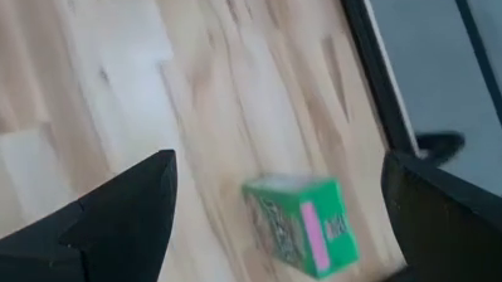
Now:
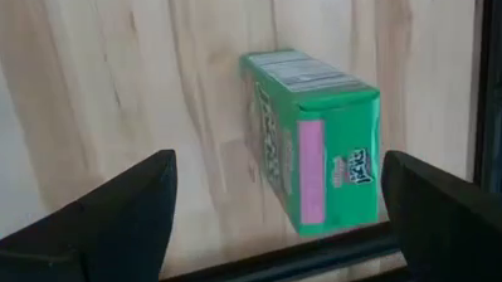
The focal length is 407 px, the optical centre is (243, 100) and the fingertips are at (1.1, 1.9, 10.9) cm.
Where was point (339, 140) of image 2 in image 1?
[324, 210]
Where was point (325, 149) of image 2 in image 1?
[318, 218]
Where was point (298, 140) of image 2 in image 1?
[302, 217]
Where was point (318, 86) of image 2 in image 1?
[301, 184]
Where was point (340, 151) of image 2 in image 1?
[326, 217]
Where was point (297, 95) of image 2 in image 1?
[292, 191]
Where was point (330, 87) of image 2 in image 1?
[308, 183]
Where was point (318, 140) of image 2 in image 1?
[313, 213]
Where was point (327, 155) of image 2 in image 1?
[320, 221]
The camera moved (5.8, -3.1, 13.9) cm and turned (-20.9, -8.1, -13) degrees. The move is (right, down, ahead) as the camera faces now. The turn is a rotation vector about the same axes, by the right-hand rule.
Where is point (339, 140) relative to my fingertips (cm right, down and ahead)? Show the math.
In image 1: (324, 210)
Lens distortion: small
With the camera's turn undone = (324, 210) rotated by (20.9, 8.1, 13) degrees = (371, 83)
Disparity in y = 83 - 140 = -57 px
Pixels from centre = 83 - 100 = -17 px
Depth = (focal length * move down - pixels from centre * move ahead) / disparity = (407 * (-3.1) - (-17) * 13.9) / (-57) = (-1261.7 - (-236.3)) / (-57) = -1025.4 / (-57) = 18.0 cm
Right of the camera = (x - centre x) * depth / focal length = (339 - 243) * 18.0 / 407 = 4.2 cm
Down from the camera = (y - centre y) * depth / focal length = (140 - 100) * 18.0 / 407 = 1.8 cm
From the fingertips = (right, down, depth) - fingertips = (4.2, 1.8, 18.0) - (1.1, 1.9, 10.9) = (3.1, -0.1, 7.1) cm
If I closed now, would that point be between the fingertips? no
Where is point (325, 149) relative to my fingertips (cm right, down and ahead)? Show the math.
In image 1: (318, 218)
Lens distortion: small
With the camera's turn undone = (318, 218) rotated by (20.9, 8.1, 13) degrees = (363, 89)
Disparity in y = 89 - 149 = -60 px
Pixels from centre = 89 - 100 = -11 px
Depth = (focal length * move down - pixels from centre * move ahead) / disparity = (407 * (-3.1) - (-11) * 13.9) / (-60) = (-1261.7 - (-152.9)) / (-60) = -1108.8 / (-60) = 18.5 cm
Right of the camera = (x - centre x) * depth / focal length = (325 - 243) * 18.5 / 407 = 3.7 cm
Down from the camera = (y - centre y) * depth / focal length = (149 - 100) * 18.5 / 407 = 2.2 cm
From the fingertips = (right, down, depth) - fingertips = (3.7, 2.2, 18.5) - (1.1, 1.9, 10.9) = (2.6, 0.3, 7.6) cm
If I closed now, would that point be between the fingertips? no
